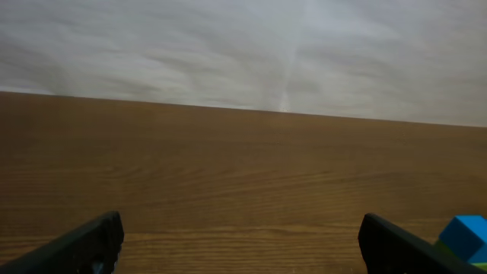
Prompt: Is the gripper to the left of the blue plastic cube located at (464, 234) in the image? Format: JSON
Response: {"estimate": true}

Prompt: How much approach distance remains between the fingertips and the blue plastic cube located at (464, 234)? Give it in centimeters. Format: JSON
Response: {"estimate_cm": 9.4}

